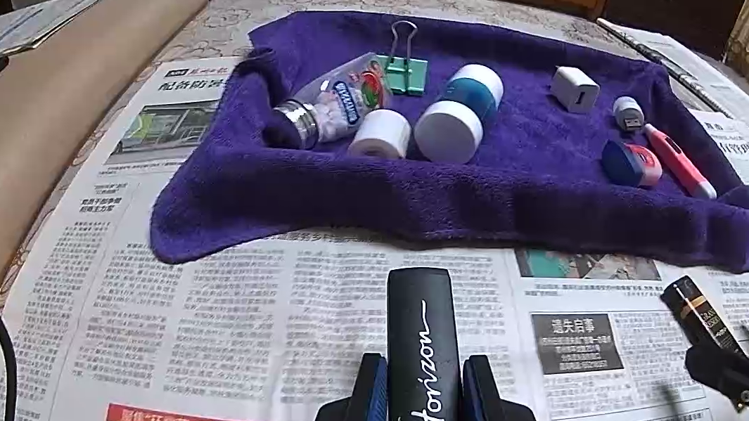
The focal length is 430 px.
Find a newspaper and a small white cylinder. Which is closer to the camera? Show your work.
Newspaper: at (150, 367), depth ≈ 14.6 cm
Small white cylinder: at (385, 132), depth ≈ 21.0 cm
Comparison: 14.6 < 21.0
Answer: newspaper
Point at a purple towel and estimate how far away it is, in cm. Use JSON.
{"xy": [534, 186], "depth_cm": 19.3}
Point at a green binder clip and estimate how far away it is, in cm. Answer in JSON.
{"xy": [404, 75], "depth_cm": 28.4}
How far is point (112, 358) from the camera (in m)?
0.14
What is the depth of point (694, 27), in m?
1.98
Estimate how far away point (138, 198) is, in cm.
20.2
